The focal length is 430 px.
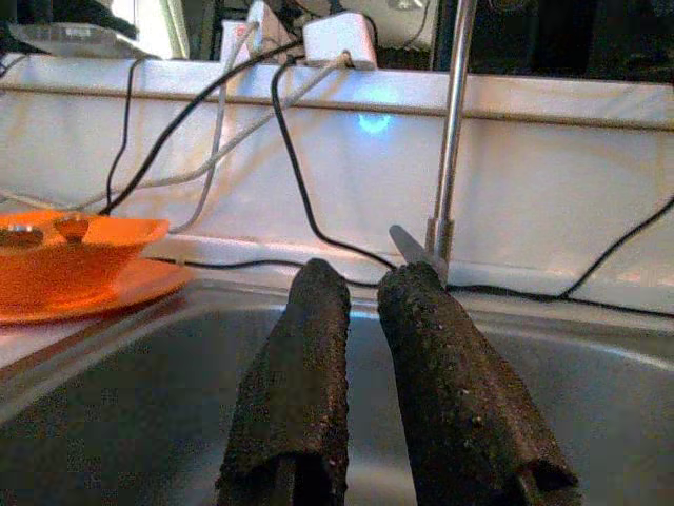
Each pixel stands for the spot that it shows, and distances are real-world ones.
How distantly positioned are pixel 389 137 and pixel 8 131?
48.0 centimetres

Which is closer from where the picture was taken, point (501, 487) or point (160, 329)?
point (501, 487)

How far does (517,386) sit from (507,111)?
0.432m

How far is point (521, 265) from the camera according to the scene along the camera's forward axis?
0.487 metres

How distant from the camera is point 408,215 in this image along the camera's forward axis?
483 millimetres

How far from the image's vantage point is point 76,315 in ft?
1.077

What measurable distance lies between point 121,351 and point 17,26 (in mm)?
402

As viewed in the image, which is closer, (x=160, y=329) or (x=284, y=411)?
(x=284, y=411)

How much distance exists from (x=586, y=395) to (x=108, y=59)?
61.7 cm

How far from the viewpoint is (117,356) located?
11.93 inches

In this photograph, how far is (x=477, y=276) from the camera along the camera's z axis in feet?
1.598

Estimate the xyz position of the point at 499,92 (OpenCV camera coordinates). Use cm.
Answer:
(16.6, -15.8, 43.1)

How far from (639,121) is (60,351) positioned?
547 mm

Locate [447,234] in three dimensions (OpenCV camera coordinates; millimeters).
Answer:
(111, -12, 429)

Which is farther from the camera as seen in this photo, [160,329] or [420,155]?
[420,155]

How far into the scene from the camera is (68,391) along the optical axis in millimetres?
258

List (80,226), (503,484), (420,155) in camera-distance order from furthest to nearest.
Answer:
1. (420,155)
2. (80,226)
3. (503,484)

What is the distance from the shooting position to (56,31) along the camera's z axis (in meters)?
0.457

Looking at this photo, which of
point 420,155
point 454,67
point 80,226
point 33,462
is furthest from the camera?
point 420,155

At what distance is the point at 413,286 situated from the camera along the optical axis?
0.091 metres

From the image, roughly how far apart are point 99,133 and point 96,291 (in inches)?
9.79

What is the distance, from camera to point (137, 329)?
0.337 m

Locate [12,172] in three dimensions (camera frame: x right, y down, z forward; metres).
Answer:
(-0.421, -0.096, 0.544)
